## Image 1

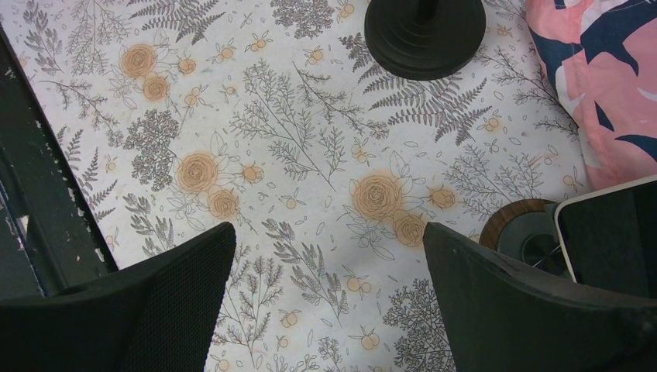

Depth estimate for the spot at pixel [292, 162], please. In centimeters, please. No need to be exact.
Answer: 31
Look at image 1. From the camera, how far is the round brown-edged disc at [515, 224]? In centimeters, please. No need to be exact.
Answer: 27
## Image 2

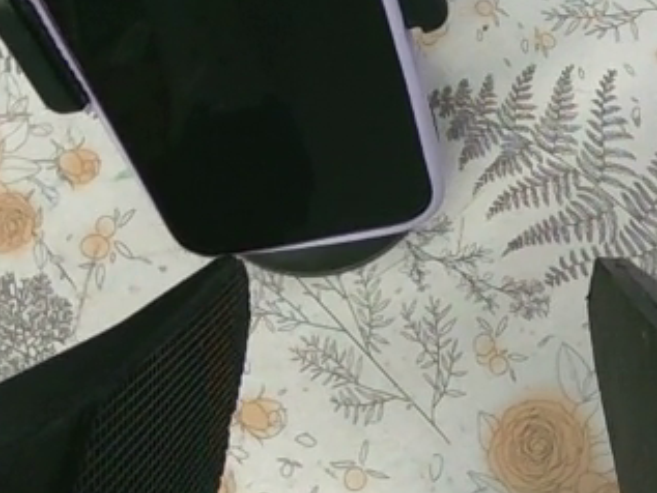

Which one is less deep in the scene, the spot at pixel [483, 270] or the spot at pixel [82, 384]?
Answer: spot at pixel [82, 384]
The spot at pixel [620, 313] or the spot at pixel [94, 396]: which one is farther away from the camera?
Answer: spot at pixel [620, 313]
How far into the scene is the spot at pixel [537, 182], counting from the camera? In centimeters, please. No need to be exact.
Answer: 40
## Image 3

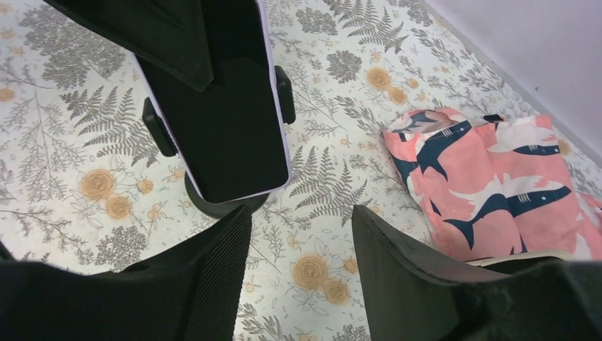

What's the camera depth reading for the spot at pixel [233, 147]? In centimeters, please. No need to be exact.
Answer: 21
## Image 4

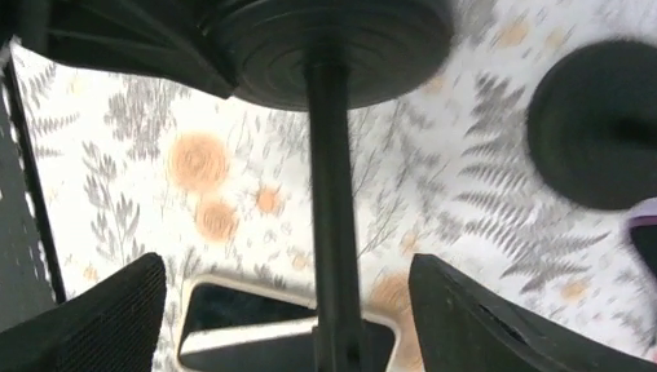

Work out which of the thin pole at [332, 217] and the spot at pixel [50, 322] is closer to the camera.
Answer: spot at pixel [50, 322]
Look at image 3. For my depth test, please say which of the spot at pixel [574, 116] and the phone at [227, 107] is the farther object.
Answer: spot at pixel [574, 116]
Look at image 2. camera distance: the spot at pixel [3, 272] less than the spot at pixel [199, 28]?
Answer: No.
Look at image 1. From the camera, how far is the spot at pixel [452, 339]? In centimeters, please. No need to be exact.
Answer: 12
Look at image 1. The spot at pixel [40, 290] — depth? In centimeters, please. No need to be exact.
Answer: 31
